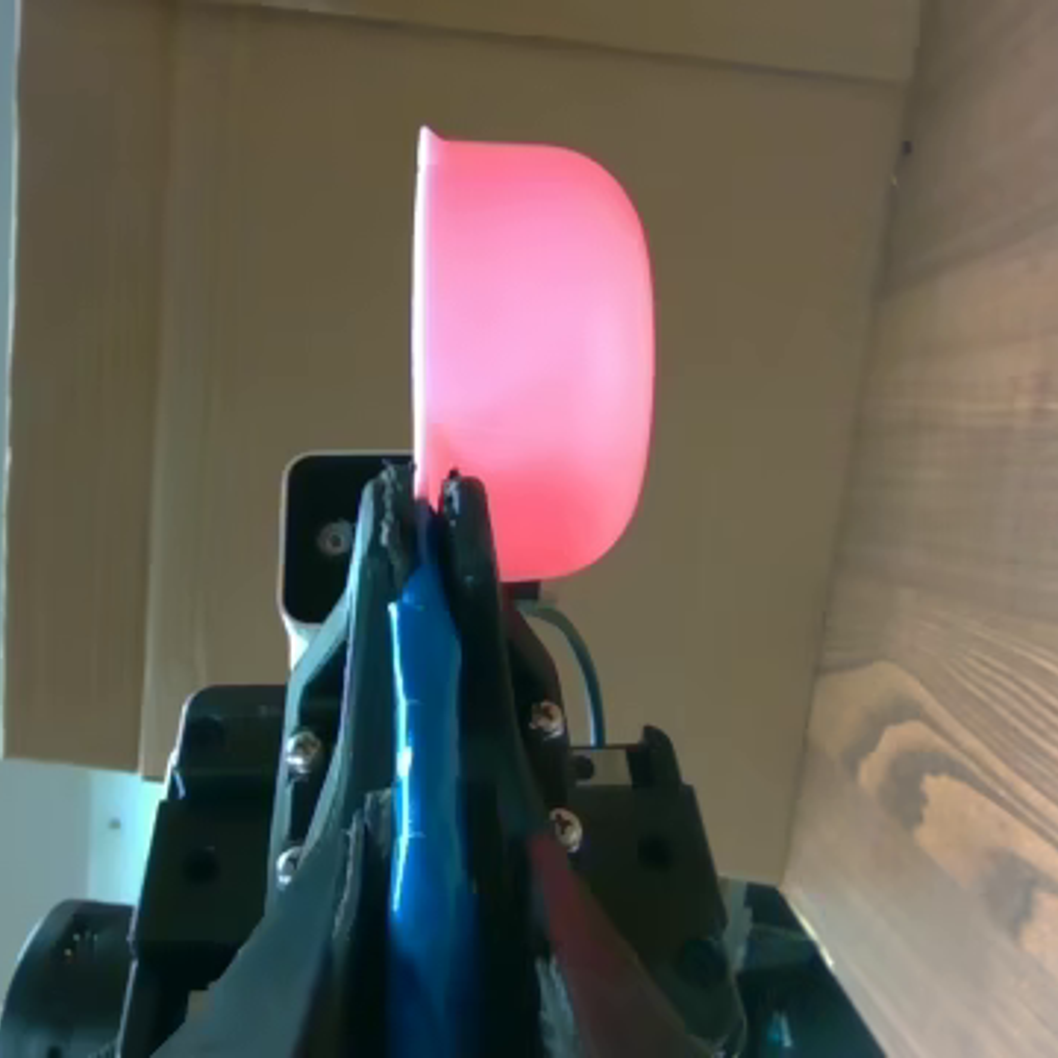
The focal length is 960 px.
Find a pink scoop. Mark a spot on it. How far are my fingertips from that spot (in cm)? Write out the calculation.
Where the fingertips would meet: at (437, 876), depth ≈ 9.5 cm
Pink scoop: at (530, 280), depth ≈ 13.9 cm
Ahead = object depth − fingertip depth = 13.9 − 9.5 = 4.4 cm
Right of the fingertips ≈ 1.3 cm
Down from the fingertips ≈ -7.1 cm
Distance = √(ahead² + right² + down²) = √(4.4² + 1.3² + (-7.1)²) = 8.5 cm
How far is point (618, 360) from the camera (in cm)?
14.0
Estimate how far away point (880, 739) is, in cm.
68.1
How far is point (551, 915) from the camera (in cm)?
7.5
